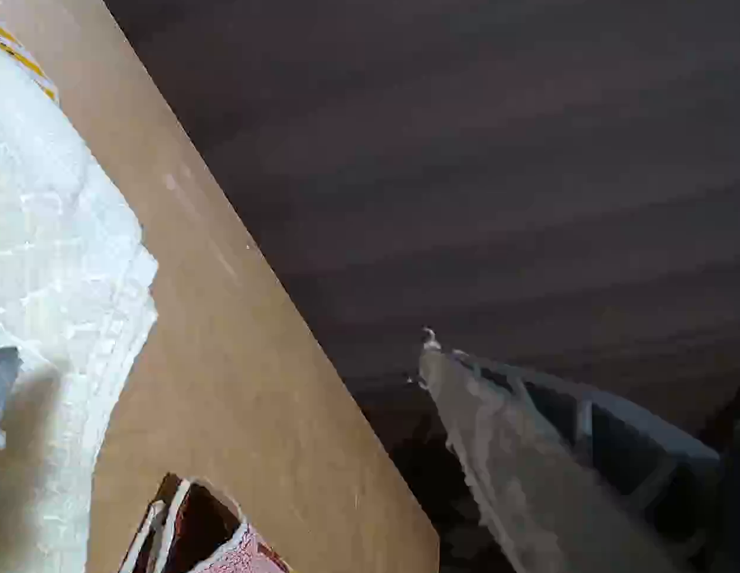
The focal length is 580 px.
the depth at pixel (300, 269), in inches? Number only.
47.6
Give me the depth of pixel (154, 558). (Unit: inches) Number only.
10.4
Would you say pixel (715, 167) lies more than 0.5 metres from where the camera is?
yep
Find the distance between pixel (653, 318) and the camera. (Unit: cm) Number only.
124.3
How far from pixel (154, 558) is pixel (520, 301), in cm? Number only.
105.3
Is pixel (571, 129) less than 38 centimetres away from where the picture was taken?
nope
